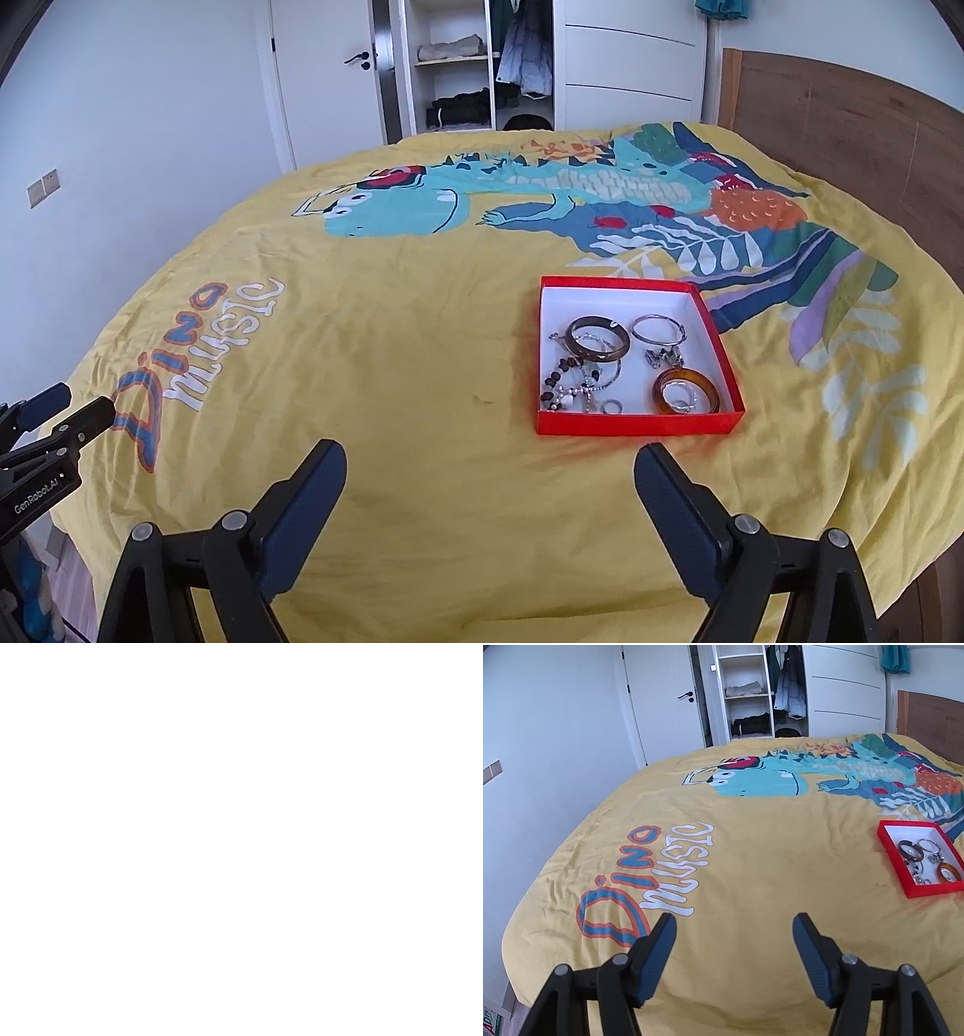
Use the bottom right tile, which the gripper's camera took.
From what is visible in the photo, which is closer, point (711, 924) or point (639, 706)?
point (711, 924)

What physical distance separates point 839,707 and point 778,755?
1.01 m

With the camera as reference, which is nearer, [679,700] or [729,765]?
[729,765]

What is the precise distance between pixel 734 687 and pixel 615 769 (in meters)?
1.41

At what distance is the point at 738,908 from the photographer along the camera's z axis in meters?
0.33

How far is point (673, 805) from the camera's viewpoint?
674mm

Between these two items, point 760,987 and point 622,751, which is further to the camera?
point 622,751

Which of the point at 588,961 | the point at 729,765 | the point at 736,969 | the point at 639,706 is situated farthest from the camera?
the point at 639,706

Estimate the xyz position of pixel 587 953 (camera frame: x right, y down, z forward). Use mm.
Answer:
(-243, 190, 288)

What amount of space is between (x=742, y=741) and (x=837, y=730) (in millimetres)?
867

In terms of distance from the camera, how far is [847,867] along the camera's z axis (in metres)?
0.37

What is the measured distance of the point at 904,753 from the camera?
76.7 cm

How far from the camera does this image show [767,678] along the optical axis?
1.33 meters

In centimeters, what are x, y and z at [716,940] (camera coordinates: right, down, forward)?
(-1.1, 14.3, 28.9)

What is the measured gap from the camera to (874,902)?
11.53 inches

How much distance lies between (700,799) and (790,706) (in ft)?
4.36

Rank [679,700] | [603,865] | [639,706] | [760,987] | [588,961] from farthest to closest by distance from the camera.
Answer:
[639,706]
[679,700]
[603,865]
[588,961]
[760,987]

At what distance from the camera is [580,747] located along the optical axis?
149.4 cm

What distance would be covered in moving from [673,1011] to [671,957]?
8.2cm

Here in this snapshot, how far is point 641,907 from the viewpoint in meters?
0.36

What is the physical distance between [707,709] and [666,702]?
42.9 cm

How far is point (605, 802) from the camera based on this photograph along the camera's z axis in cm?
92.0

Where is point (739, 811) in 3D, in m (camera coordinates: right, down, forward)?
(0.043, -0.078, 0.589)
